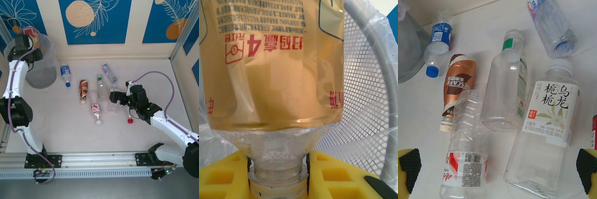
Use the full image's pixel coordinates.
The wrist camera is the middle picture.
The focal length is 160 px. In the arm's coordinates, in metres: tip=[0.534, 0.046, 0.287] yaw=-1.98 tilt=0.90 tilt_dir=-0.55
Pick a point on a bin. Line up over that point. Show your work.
Bin: at (368, 103)
Where the gripper would land: (280, 160)
Offset right in the image ≈ 0.076 m
Offset up in the image ≈ 0.045 m
Image right, in the arm's axes = (cos(yaw), sin(yaw)) = (cos(-1.98), sin(-1.98)) = (-0.398, -0.917)
Image up, in the arm's axes = (-sin(yaw), cos(yaw)) = (0.917, -0.398)
Move = offset right * image right + offset up * image up = 0.076 * (-0.398, -0.917) + 0.045 * (0.917, -0.398) = (0.011, -0.088) m
Goal = tip + move = (0.534, 0.046) + (0.011, -0.088) = (0.545, -0.042) m
Distance to move = sqrt(0.011^2 + (-0.088)^2) = 0.089 m
Lined up before the move (within 0.02 m)? 0.089 >= 0.02, so no
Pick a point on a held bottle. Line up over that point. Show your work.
Held bottle: at (272, 66)
Where the gripper would land: (280, 160)
Offset right in the image ≈ -0.011 m
Offset up in the image ≈ 0.030 m
Image right, in the arm's axes = (cos(yaw), sin(yaw)) = (cos(-1.98), sin(-1.98)) = (-0.398, -0.917)
Image up, in the arm's axes = (-sin(yaw), cos(yaw)) = (0.917, -0.398)
Move = offset right * image right + offset up * image up = -0.011 * (-0.398, -0.917) + 0.030 * (0.917, -0.398) = (0.032, -0.002) m
Goal = tip + move = (0.534, 0.046) + (0.032, -0.002) = (0.566, 0.044) m
Distance to move = sqrt(0.032^2 + (-0.002)^2) = 0.032 m
Lined up before the move (within 0.02 m)? 0.032 >= 0.02, so no
